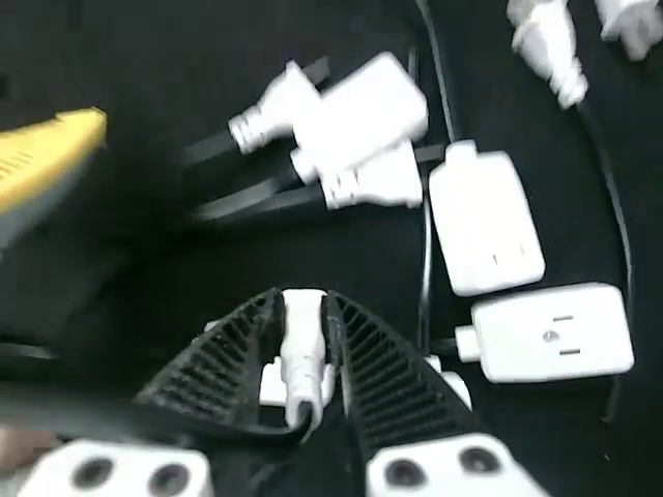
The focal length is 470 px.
The distance of the small white block at (486, 220) from the wider socket block at (549, 331) is about 45 millimetres.
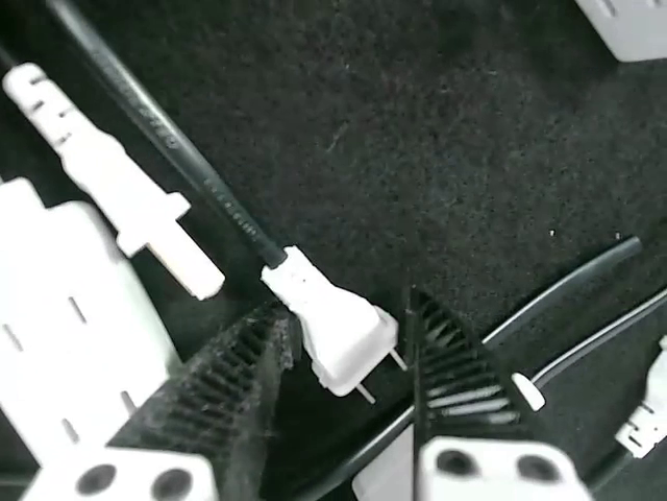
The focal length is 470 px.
The distance of point (321, 477) from the white two-prong plug at (339, 335) is about 49 millimetres.
